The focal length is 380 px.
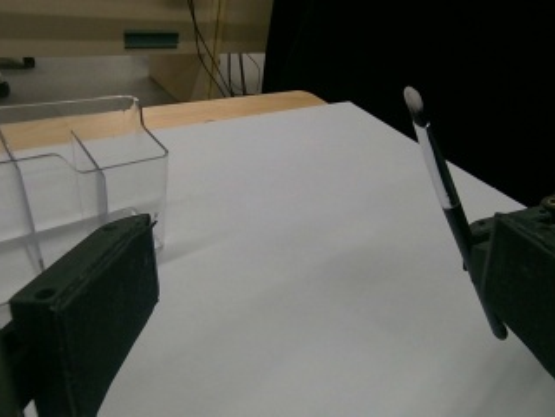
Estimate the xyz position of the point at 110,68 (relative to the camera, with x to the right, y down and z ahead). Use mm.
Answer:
(-904, -754, 2034)

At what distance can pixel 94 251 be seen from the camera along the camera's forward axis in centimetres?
7.5

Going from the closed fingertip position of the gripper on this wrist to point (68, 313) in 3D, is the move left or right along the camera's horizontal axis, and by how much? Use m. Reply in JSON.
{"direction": "left", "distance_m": 0.045}

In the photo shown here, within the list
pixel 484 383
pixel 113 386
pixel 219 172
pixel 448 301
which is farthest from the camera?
pixel 219 172

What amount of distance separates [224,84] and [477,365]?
176.3 centimetres

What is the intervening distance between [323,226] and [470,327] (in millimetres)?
149

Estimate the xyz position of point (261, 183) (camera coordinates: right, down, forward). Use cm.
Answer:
(-1.7, -2.6, 39.6)

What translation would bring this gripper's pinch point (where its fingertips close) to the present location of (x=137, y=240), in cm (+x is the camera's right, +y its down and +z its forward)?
(-4.2, 0.0, -2.8)

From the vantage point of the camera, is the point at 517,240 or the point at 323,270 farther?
the point at 323,270

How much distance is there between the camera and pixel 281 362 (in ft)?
0.79

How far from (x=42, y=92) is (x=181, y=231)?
1.75m

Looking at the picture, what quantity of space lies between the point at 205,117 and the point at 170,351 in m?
0.37

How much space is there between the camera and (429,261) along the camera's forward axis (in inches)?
13.88

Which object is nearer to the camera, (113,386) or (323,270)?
(113,386)

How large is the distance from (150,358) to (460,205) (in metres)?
0.19

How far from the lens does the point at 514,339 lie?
29.4 centimetres

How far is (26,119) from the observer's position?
0.23m

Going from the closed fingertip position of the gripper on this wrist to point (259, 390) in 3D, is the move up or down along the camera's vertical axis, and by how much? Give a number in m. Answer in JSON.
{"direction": "down", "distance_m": 0.101}

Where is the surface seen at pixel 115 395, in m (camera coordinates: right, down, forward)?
(-0.089, 0.102, 0.205)

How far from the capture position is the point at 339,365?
0.810 ft

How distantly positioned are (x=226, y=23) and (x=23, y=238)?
1.61m

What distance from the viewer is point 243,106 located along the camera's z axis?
587mm

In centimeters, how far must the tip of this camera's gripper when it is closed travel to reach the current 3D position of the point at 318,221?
25.3

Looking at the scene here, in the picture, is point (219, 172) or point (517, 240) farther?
point (219, 172)

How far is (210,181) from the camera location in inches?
14.93

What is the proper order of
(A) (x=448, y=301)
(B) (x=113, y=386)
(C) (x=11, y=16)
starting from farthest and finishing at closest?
(C) (x=11, y=16) > (A) (x=448, y=301) > (B) (x=113, y=386)

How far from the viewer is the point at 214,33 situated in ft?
5.21
